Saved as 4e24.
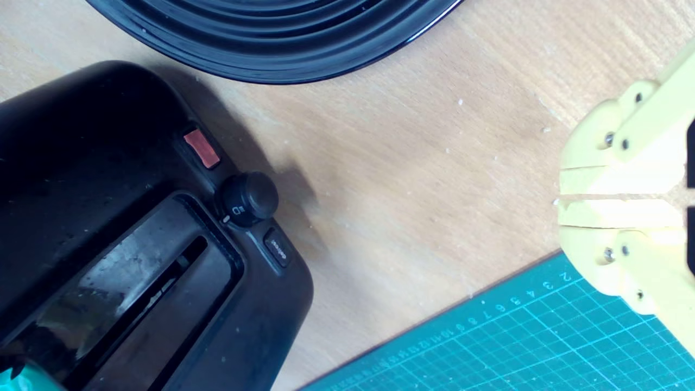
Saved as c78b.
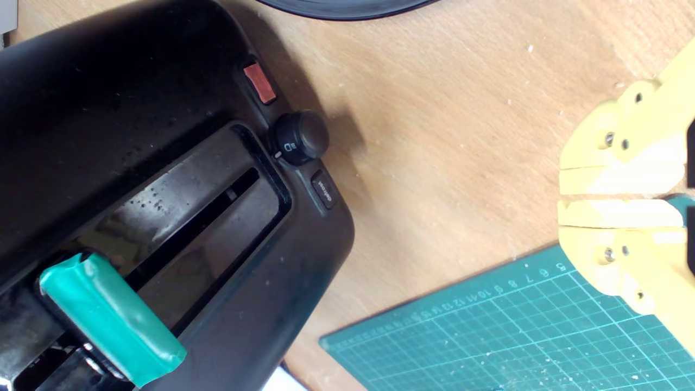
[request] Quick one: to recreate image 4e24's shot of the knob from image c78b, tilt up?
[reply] Yes.
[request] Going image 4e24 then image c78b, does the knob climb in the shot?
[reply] Yes.
